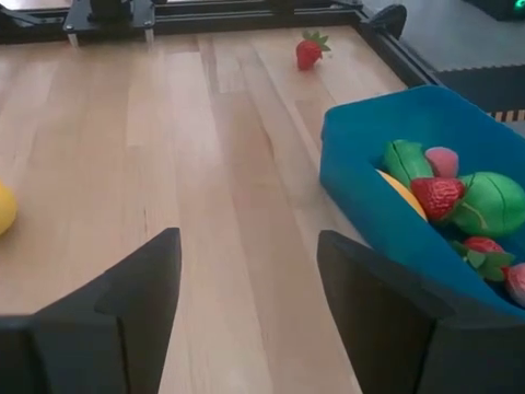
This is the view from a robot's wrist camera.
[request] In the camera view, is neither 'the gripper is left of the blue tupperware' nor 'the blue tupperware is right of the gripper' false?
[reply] Yes.
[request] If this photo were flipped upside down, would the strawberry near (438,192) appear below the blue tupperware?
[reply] No.
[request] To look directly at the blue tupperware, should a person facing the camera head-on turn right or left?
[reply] Left.
